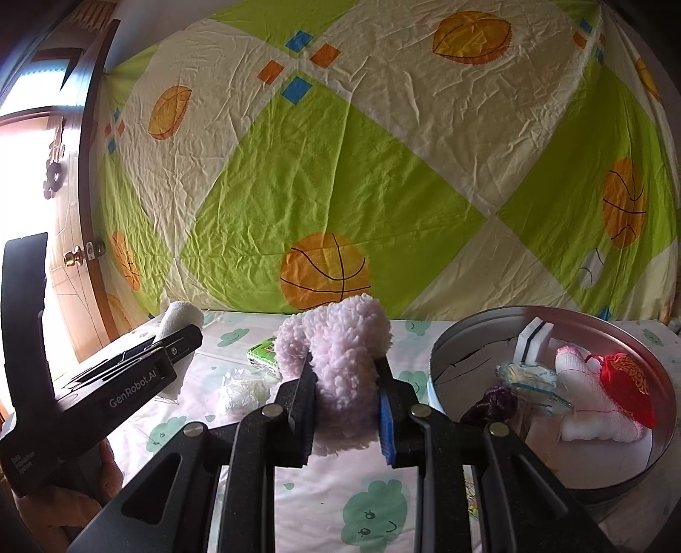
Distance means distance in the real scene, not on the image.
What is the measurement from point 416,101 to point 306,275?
305 mm

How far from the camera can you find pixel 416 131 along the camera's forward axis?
0.285 m

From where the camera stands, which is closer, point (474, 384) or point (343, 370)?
point (343, 370)

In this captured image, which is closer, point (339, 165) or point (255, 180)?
point (339, 165)

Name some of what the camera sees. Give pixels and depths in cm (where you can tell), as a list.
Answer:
- green packet (264, 353): 31.0 cm
- fluffy pink cloth (340, 353): 10.0 cm
- crumpled clear bag (240, 391)
- tablecloth (370, 488): 15.6 cm
- basketball-print sheet (340, 169): 32.7 cm
- red pouch (626, 383)

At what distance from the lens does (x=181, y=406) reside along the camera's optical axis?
246 mm

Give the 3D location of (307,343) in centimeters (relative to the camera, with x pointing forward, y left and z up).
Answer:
(11.9, 1.6, -2.4)

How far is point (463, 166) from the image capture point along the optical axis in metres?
0.290

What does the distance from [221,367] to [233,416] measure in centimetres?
11.9

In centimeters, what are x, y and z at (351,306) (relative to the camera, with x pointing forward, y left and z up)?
(12.0, -0.4, -0.7)

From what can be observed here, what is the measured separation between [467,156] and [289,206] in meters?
0.261

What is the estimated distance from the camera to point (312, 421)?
8.3cm

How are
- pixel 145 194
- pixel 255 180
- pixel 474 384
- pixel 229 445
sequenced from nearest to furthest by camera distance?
pixel 229 445 → pixel 474 384 → pixel 255 180 → pixel 145 194

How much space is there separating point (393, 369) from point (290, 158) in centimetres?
31.9

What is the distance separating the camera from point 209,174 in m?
0.373

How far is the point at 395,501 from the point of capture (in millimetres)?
142

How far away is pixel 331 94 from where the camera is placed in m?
0.288

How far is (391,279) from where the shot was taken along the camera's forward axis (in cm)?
38.5
